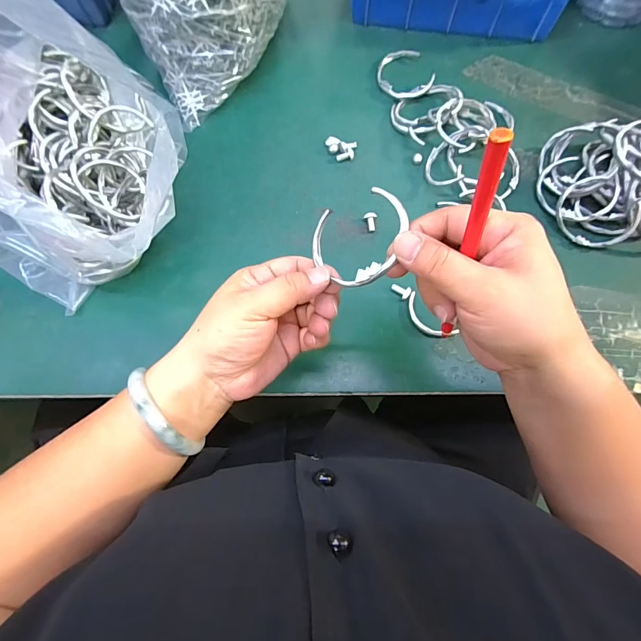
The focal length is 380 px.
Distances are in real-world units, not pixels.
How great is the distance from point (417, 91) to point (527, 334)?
327mm

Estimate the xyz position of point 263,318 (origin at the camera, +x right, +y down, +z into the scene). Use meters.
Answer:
(-0.034, -0.001, 0.227)

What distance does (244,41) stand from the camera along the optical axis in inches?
14.62

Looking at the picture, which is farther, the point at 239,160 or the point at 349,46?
the point at 349,46

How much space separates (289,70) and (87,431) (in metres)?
0.411

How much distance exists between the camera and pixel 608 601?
161mm

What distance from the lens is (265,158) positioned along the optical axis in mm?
391

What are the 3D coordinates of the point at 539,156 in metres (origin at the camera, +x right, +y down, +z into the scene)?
(0.219, -0.164, 0.379)

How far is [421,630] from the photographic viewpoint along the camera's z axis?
14.2 centimetres

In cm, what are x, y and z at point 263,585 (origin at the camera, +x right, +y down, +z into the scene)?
(-2.3, 10.6, 15.2)

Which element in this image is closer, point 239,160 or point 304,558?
point 304,558

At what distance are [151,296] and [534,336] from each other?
0.312 meters

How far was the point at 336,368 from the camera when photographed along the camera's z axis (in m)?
0.334

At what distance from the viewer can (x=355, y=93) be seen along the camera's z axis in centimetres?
41.2

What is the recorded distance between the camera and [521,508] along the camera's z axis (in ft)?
0.693

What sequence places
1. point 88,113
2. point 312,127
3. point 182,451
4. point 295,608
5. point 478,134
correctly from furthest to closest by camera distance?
1. point 312,127
2. point 478,134
3. point 88,113
4. point 182,451
5. point 295,608

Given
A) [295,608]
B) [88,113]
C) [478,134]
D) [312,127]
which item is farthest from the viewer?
[312,127]

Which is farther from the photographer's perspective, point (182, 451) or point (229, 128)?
point (229, 128)

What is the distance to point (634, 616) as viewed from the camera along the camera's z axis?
15.7 cm

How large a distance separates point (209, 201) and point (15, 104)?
0.163 metres

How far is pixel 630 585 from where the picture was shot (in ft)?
0.555

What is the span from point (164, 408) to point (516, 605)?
0.651 ft

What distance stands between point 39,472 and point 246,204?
0.897ft
